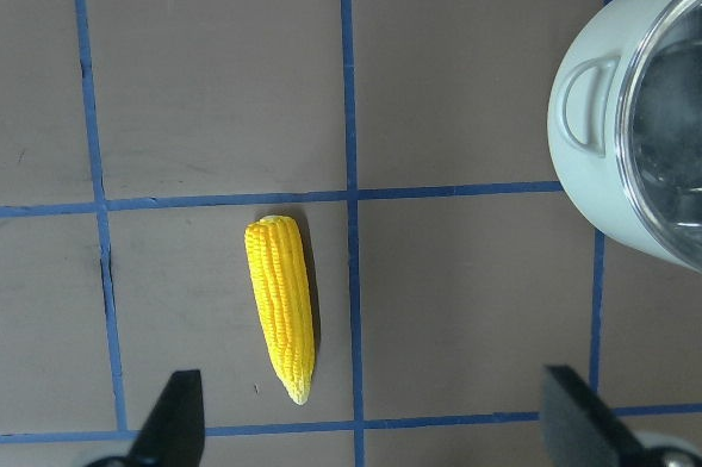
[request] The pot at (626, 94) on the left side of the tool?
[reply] no
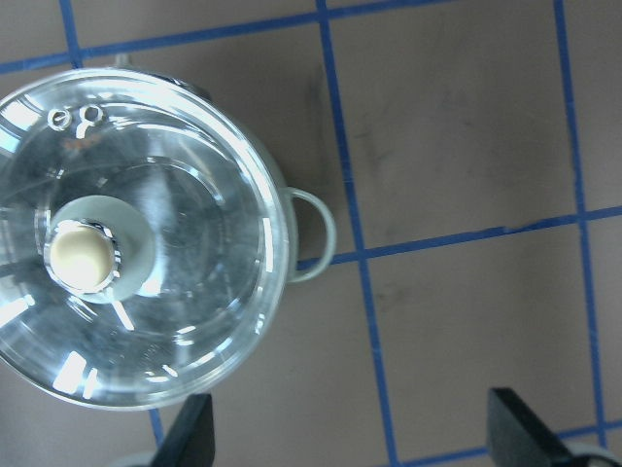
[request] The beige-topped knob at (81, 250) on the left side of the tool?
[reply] yes
